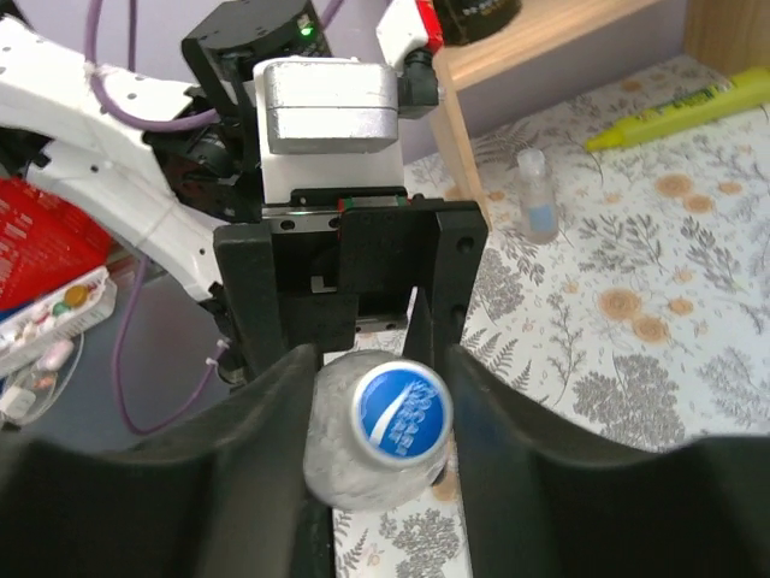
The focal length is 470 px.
Would a person carrying the red basket located at column 52, row 243 over to the bottle cap located at column 402, row 402 have to move it toward the right or the left side of the photo?
Right.

Is the bottle cap located at column 402, row 402 too broad to fit between fingers with a 5.3 centimeters opening?
No.

To reach the red basket located at column 52, row 243, which is stationary, would the bottle cap located at column 402, row 402 move closer to the camera or farther from the camera?
Farther.

If the bottle cap located at column 402, row 402 were slid to the red basket located at column 52, row 243, which way would it move in the image, down or up?
Up.

